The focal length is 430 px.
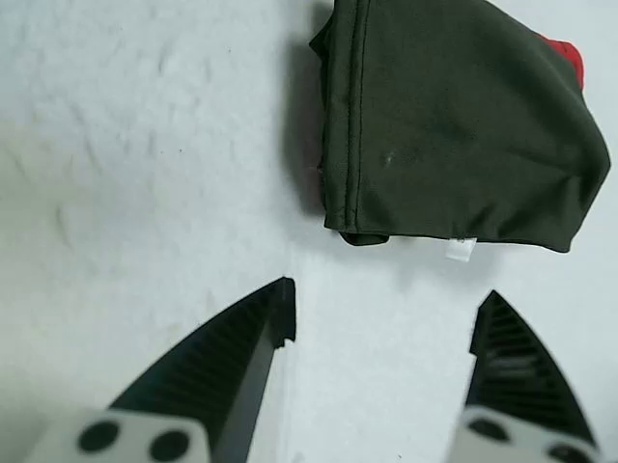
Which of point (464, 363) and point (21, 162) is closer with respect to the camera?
point (21, 162)

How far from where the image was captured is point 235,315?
11.6 centimetres

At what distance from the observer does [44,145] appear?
0.235 meters

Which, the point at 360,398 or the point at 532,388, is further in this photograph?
the point at 360,398

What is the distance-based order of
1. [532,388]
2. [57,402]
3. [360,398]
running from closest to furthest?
[532,388]
[57,402]
[360,398]

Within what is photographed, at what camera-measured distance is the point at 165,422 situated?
75mm

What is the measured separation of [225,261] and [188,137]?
0.076 m

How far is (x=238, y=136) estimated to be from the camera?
0.261 metres

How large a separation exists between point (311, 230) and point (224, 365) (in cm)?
17.4

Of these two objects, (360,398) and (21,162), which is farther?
(360,398)

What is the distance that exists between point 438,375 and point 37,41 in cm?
30.7

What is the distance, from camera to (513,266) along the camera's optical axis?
29.9 centimetres

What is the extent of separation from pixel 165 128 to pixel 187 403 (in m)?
0.201

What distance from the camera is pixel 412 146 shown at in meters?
0.241

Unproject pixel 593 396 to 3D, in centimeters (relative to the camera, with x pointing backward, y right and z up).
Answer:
(-30.6, 19.3, -11.6)

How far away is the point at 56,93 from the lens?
0.239 m

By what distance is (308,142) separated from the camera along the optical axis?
0.890 ft

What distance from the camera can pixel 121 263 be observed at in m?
0.240

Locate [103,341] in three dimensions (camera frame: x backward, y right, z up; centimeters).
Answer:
(-23.4, -11.5, -5.9)

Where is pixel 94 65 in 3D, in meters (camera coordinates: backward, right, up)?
(-0.245, -0.126, 0.094)

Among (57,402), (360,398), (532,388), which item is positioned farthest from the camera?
(360,398)

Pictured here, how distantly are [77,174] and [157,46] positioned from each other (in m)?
0.087

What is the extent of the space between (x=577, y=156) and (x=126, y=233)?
260 millimetres
